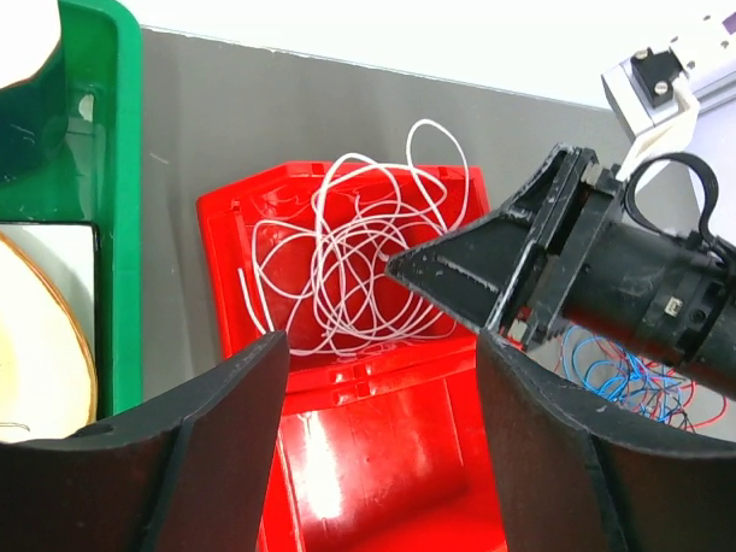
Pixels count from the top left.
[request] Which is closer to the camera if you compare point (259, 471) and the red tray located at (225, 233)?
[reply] point (259, 471)
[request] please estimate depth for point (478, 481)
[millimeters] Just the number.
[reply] 346
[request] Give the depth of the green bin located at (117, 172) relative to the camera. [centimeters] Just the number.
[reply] 22.6
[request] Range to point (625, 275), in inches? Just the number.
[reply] 7.9
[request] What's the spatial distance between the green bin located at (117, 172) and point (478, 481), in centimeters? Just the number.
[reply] 31.1
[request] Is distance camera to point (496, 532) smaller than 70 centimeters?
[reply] yes
